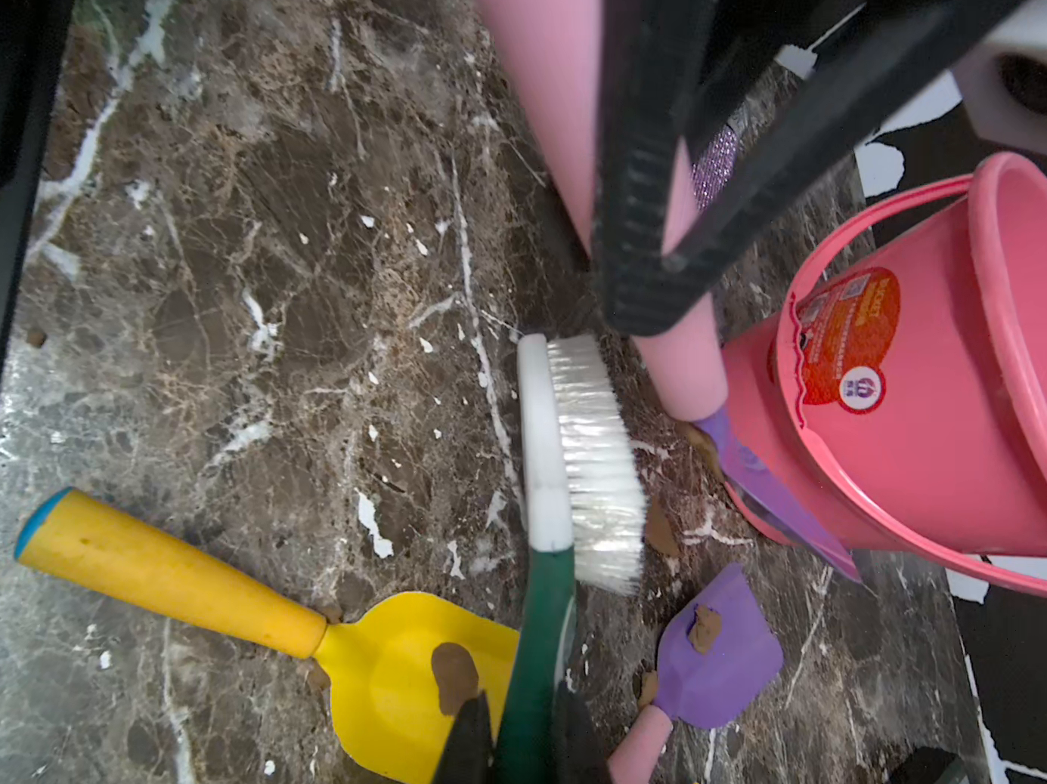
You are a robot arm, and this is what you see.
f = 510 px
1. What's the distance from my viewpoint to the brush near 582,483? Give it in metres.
~0.121 metres
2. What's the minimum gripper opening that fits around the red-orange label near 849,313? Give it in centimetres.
~4.7 centimetres
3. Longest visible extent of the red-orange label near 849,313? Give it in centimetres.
~8.1 centimetres
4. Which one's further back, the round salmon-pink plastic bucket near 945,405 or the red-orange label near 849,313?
The red-orange label
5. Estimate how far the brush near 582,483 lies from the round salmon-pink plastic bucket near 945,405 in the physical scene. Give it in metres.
~0.216 metres
